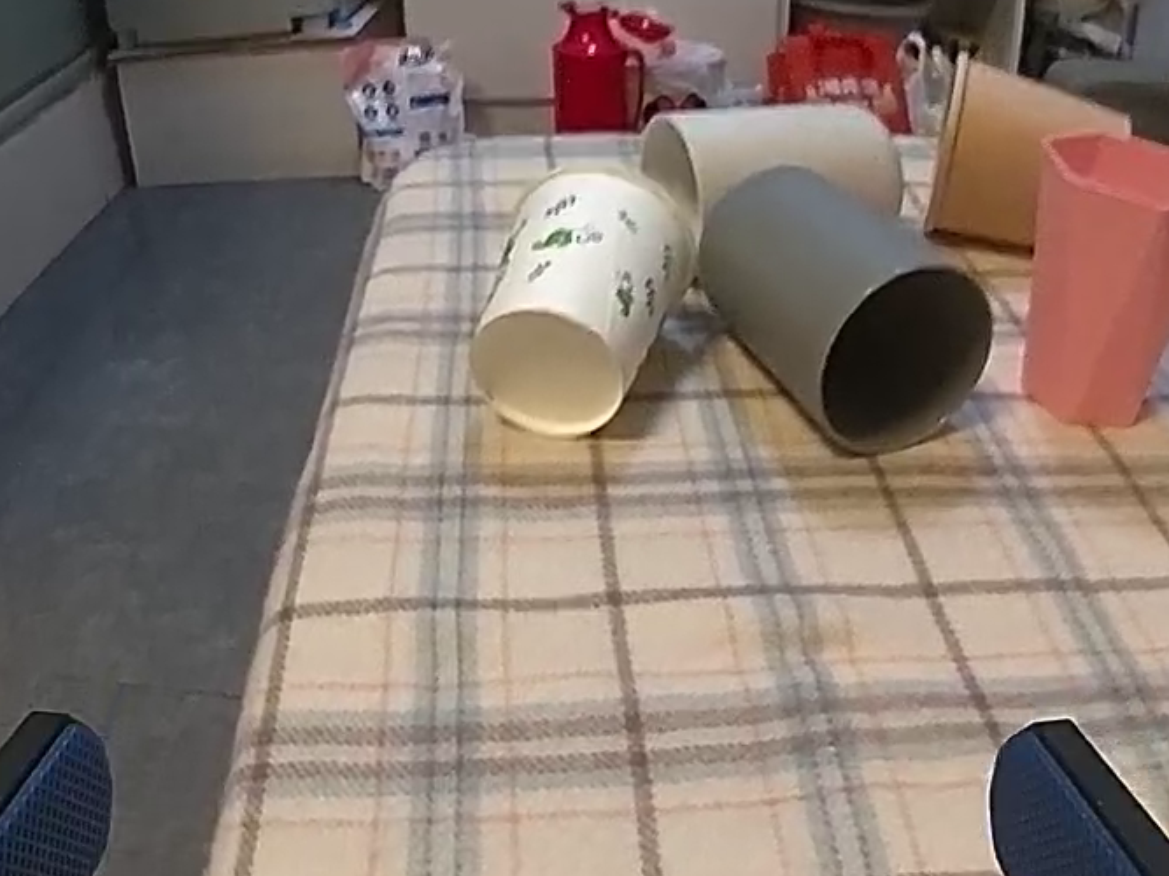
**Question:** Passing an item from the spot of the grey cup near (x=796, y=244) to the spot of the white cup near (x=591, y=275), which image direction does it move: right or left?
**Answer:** left

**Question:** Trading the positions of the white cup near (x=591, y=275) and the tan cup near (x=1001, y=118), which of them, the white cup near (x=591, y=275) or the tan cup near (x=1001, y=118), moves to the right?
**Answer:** the white cup

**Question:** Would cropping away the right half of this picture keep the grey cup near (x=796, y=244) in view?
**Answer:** no

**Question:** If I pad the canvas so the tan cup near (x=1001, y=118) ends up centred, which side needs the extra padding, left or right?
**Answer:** right

